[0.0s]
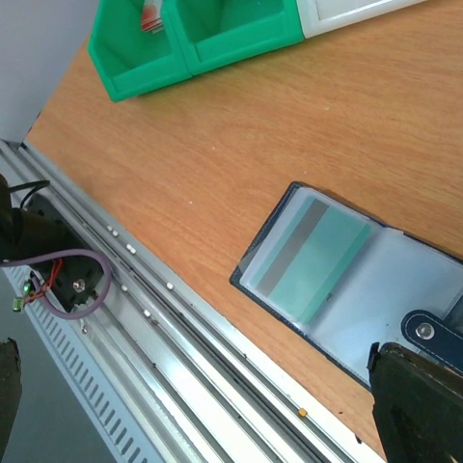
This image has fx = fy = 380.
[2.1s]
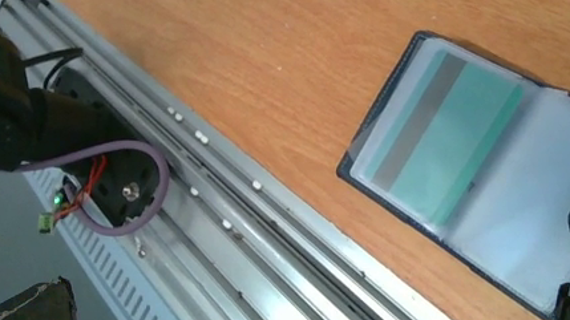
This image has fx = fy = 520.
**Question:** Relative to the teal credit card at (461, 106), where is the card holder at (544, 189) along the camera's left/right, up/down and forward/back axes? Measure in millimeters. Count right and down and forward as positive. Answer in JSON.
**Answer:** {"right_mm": 31, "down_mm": 41, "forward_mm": -31}

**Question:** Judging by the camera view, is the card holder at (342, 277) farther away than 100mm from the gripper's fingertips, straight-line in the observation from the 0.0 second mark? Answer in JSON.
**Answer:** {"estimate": true}

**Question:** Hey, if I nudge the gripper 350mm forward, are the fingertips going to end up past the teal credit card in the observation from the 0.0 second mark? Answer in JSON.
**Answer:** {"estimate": true}

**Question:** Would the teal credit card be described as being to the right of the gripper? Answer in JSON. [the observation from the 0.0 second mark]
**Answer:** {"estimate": true}

